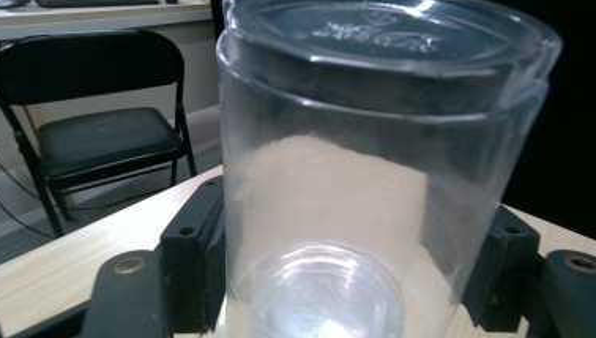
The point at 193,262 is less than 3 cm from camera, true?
nope
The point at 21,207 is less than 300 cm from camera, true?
yep
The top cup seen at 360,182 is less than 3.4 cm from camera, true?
nope
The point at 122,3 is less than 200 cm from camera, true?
yep
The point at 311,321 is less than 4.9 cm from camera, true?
nope
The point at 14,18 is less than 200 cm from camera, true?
yep
